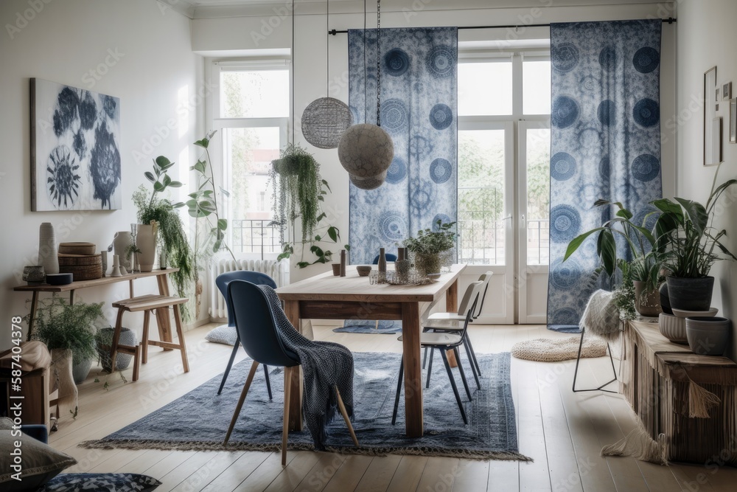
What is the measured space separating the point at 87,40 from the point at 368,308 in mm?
3228

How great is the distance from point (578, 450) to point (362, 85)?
4274mm

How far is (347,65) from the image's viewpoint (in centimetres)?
653

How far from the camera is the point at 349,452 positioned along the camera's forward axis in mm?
3201

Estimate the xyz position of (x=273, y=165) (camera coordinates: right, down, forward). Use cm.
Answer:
(-91, -77, 629)

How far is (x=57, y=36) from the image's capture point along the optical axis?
4656mm

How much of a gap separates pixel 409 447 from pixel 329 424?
0.54 metres

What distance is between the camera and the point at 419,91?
21.0 ft

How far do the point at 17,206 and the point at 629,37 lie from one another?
530cm

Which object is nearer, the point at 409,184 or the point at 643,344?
the point at 643,344

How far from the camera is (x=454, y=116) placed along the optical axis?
635 cm

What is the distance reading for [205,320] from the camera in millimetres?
6883

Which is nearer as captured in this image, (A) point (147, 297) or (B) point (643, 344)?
(B) point (643, 344)

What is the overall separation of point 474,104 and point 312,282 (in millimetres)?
3273

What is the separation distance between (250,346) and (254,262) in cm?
356

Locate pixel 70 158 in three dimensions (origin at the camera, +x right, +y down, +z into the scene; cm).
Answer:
(-216, -64, 478)

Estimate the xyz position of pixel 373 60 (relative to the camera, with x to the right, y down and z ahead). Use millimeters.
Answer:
(47, -1809, 6414)

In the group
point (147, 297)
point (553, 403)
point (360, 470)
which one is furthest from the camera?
point (147, 297)

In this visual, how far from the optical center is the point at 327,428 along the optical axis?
3.52 m

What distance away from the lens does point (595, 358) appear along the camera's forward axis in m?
5.10

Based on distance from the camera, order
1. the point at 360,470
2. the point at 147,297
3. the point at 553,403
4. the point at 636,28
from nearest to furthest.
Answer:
the point at 360,470
the point at 553,403
the point at 147,297
the point at 636,28

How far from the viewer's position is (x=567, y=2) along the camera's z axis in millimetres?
6184

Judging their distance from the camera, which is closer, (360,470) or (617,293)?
(360,470)
